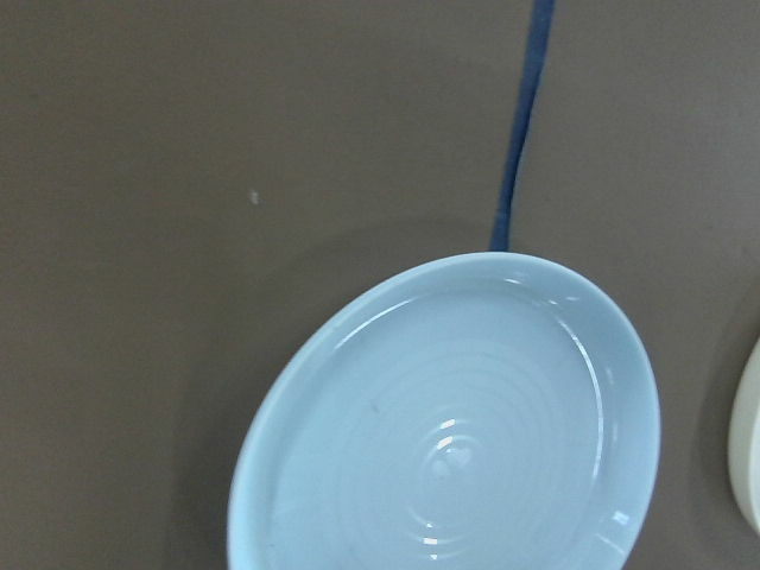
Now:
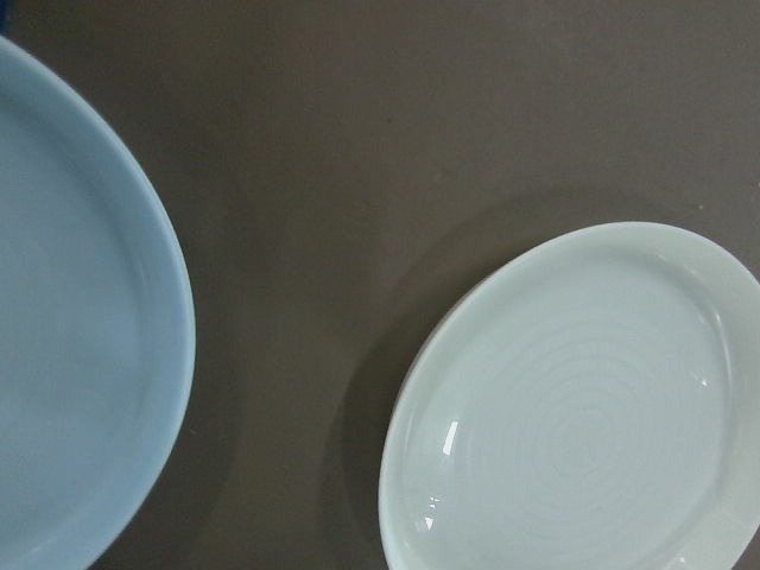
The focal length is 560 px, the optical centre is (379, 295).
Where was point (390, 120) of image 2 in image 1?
[712, 243]
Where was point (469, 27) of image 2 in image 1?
[745, 169]
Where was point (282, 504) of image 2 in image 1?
[686, 496]
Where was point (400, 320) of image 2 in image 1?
[732, 362]
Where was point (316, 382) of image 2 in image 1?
[695, 416]
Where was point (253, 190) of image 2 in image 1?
[651, 313]
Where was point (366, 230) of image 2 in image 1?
[708, 315]
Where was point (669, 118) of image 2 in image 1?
out of view
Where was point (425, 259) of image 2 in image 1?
[740, 320]
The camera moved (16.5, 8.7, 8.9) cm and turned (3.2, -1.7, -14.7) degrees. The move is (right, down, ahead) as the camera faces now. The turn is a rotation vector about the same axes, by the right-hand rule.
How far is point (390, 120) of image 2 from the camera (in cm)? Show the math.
Same point in image 1: (712, 243)
Lens distortion: small
With the camera's turn undone = (712, 243) rotated by (-3.2, 1.7, 14.7) degrees = (733, 363)
Parallax in x = 733 - 390 = 343 px
Pixels from centre = 733 - 379 = 354 px
Depth = (focal length * move right - pixels from centre * move ahead) / parallax = (560 * 16.5 - 354 * 8.9) / 343 = (9240 - 3150.6) / 343 = 6089.4 / 343 = 17.8 cm
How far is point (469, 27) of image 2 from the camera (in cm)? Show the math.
Same point in image 1: (745, 169)
Lens distortion: small
With the camera's turn undone = (745, 169) rotated by (-3.2, 1.7, 14.7) degrees = (783, 299)
Parallax in x = 783 - 469 = 314 px
Pixels from centre = 783 - 379 = 404 px
Depth = (focal length * move right - pixels from centre * move ahead) / parallax = (560 * 16.5 - 404 * 8.9) / 314 = (9240 - 3595.6) / 314 = 5644.4 / 314 = 18.0 cm
